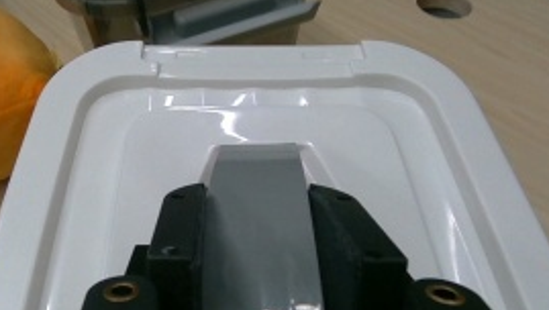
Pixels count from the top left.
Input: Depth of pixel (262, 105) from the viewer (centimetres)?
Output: 18.5 centimetres
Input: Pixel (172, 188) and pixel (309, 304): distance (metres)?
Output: 0.089 metres
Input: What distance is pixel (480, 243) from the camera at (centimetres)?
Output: 14.4 centimetres
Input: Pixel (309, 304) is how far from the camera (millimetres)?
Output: 80 millimetres
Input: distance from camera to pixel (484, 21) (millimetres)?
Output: 438 millimetres
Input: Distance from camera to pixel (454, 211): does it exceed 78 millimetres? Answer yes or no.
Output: yes
